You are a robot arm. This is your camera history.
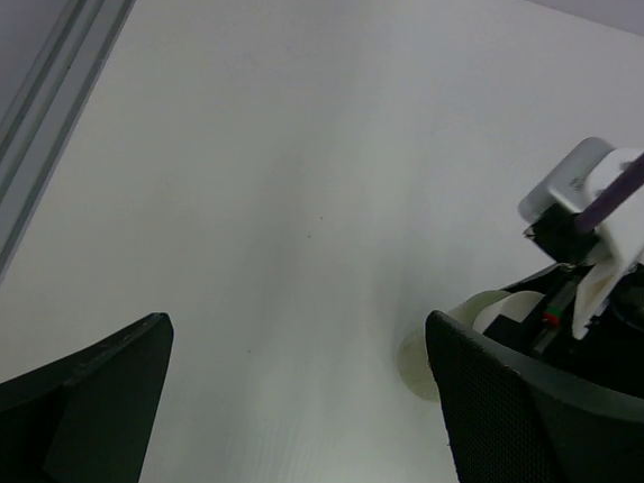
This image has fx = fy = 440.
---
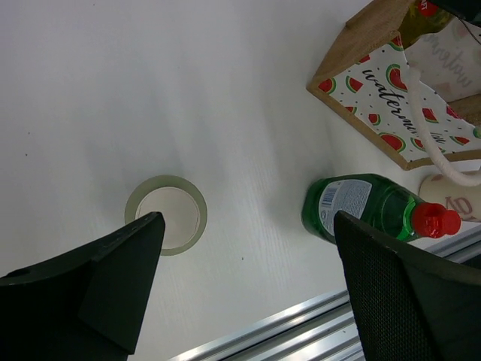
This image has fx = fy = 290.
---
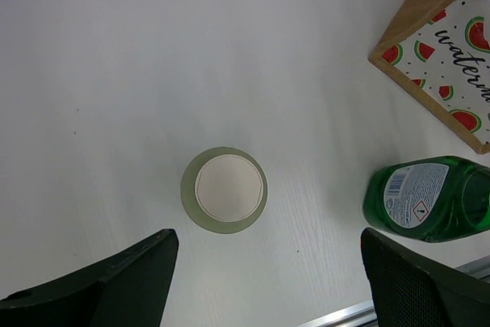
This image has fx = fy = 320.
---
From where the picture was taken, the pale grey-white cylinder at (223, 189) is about 21.5 centimetres away.
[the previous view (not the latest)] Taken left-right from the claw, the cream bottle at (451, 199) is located 30.8 centimetres to the right.
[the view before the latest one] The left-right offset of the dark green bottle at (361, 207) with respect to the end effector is 12.2 centimetres to the right.
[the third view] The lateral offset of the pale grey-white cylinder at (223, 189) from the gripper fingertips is 2.9 centimetres to the left.
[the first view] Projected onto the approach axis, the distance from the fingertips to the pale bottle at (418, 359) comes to 9.2 centimetres.
